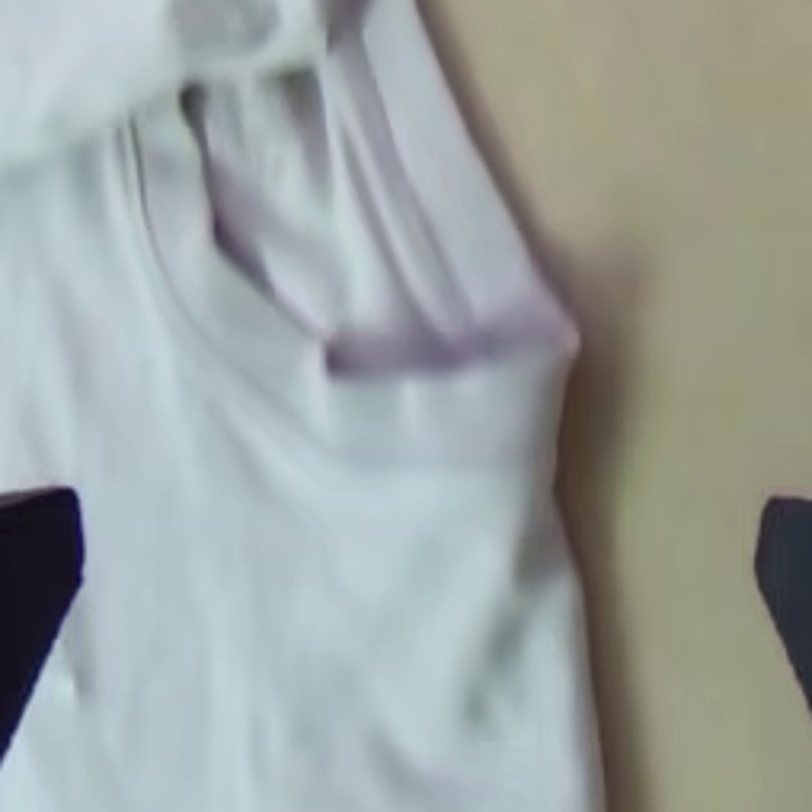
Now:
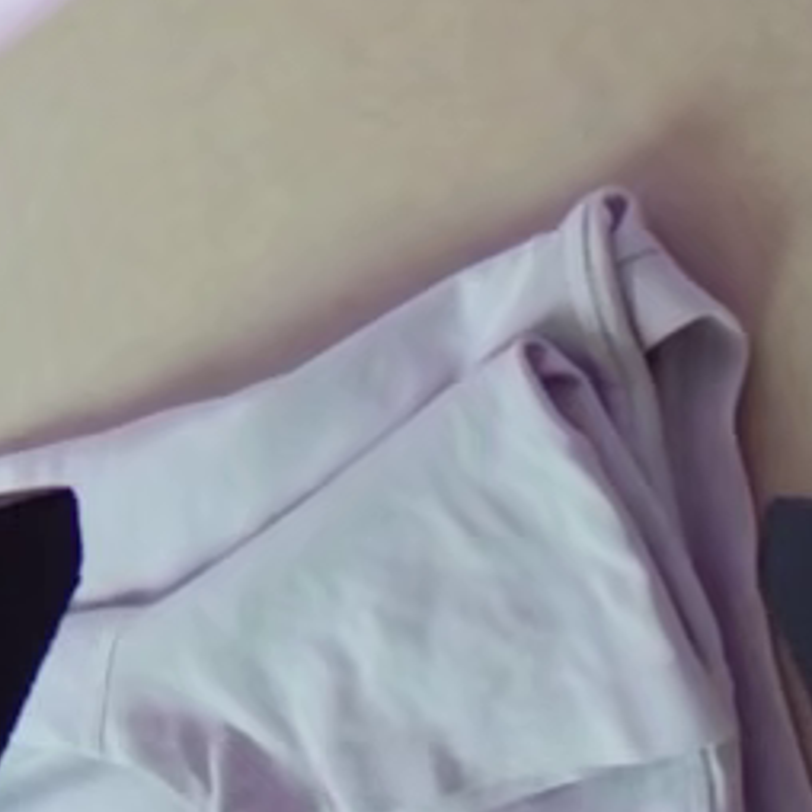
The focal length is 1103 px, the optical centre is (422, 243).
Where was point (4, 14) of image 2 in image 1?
out of view
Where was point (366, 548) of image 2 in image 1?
[43, 8]
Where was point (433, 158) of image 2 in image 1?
out of view
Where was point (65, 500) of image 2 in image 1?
on the gripper
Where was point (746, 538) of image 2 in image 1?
out of view
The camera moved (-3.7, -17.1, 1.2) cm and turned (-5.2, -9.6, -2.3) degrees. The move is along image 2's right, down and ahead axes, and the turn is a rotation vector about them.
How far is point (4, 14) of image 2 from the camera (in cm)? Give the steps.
Same point in image 1: out of view, so can't triangulate
Depth by eye ~ 41.5 cm
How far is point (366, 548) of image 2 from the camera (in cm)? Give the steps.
Same point in image 1: (43, 8)
Lens distortion: too large to triangulate
Depth by eye ~ 27.4 cm
